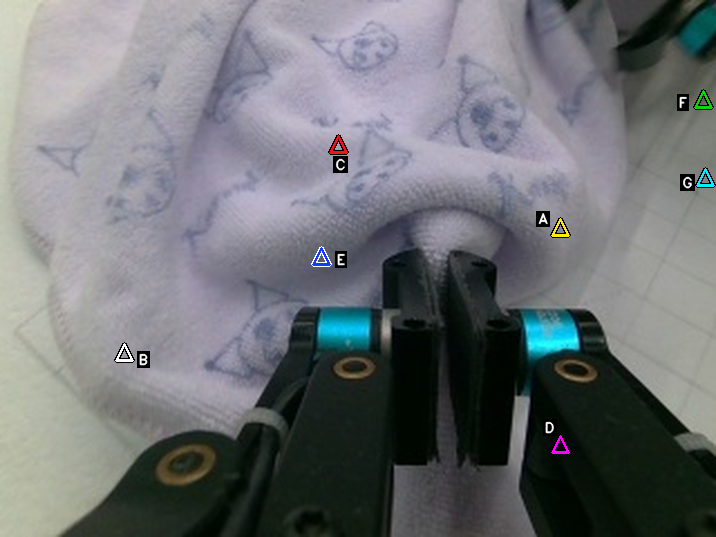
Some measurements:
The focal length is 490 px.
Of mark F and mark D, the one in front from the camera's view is mark D.
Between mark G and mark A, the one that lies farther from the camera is mark G.
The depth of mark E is one hundred nineteen millimetres.
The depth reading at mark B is one hundred seven millimetres.
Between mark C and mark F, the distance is one hundred ninety-four millimetres.
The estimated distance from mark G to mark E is one hundred seventy-two millimetres.
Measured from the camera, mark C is one hundred twenty-six millimetres away.
